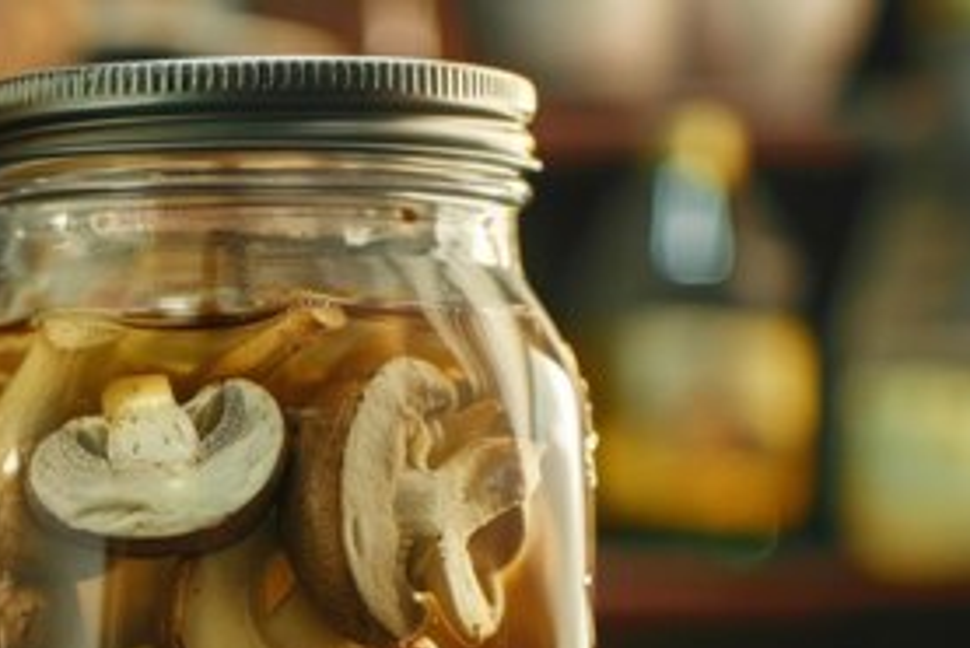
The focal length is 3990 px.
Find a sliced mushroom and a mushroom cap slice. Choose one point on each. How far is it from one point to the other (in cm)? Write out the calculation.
Sliced mushroom: at (5, 453), depth ~ 66.0 cm
Mushroom cap slice: at (407, 506), depth ~ 64.6 cm
Gap in the image plane ~ 6.6 cm
Depth gap = 66.0 - 64.6 = 1.4 cm
Total distance = sqrt(gap in the image plane**2 + depth gap**2) = sqrt(6.6**2 + 1.4**2) = 6.7 cm
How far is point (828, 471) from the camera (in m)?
1.503
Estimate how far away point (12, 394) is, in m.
0.663
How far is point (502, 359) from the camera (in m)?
0.665
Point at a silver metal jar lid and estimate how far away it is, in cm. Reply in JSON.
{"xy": [260, 106], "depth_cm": 65.1}
